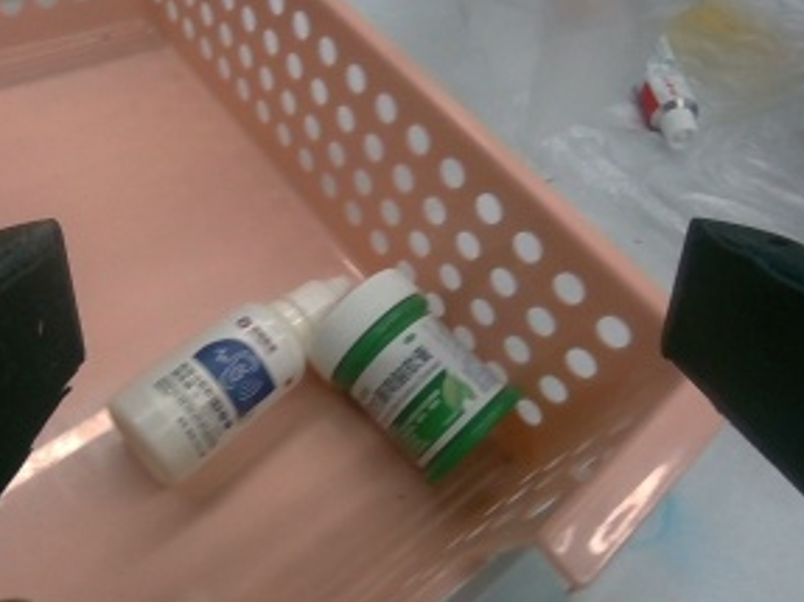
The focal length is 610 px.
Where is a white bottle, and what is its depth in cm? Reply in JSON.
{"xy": [191, 401], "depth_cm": 16.5}
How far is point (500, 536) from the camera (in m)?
0.122
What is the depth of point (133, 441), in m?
0.163
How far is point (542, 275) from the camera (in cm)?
16.1
